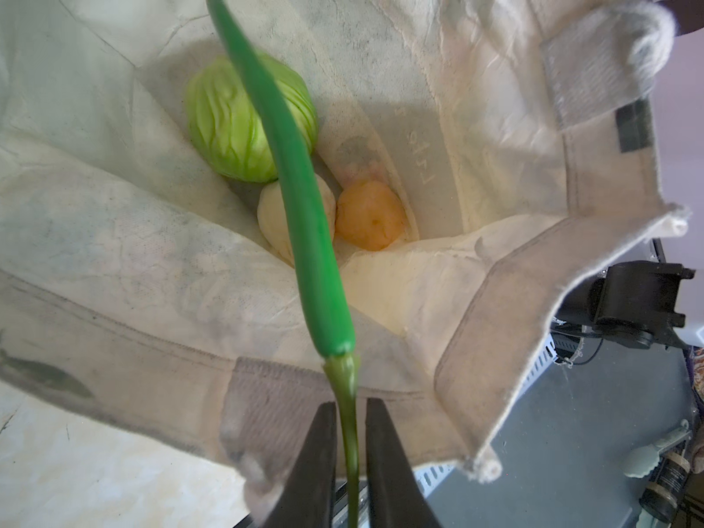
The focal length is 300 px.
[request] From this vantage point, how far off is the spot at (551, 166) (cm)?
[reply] 14.5
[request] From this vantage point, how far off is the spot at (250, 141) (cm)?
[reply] 20.2
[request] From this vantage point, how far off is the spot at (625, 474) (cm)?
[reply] 52.1
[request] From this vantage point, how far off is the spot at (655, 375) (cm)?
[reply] 55.7
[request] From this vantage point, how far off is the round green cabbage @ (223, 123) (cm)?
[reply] 19.6
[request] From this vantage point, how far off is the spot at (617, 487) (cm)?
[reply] 51.4
